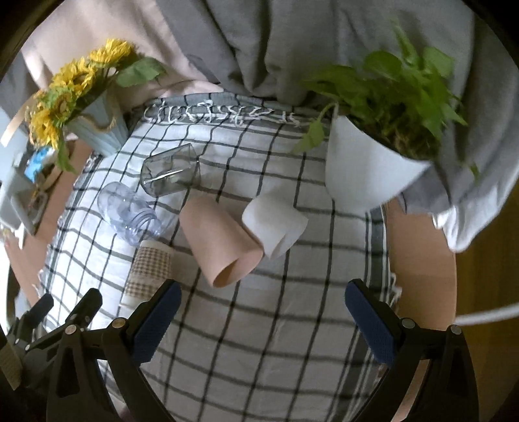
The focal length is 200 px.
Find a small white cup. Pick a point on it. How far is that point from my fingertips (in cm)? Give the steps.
Where the fingertips would meet: at (264, 278), depth ≈ 12.9 cm
Small white cup: at (276, 224), depth ≈ 22.8 cm
Ahead = object depth - fingertip depth = 22.8 - 12.9 = 9.9 cm
Right of the fingertips ≈ 1.5 cm
Down from the fingertips ≈ -3.5 cm
Total distance = sqrt(ahead^2 + right^2 + down^2) = sqrt(9.9^2 + 1.5^2 + (-3.5)^2) = 10.6 cm
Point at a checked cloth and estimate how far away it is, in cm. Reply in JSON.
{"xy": [272, 346], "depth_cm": 22.5}
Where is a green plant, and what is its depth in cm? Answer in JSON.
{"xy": [404, 107], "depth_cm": 16.0}
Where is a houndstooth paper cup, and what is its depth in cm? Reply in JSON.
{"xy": [152, 267], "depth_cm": 21.5}
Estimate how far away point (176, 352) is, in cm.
21.9
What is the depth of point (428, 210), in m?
0.265
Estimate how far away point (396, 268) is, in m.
0.266
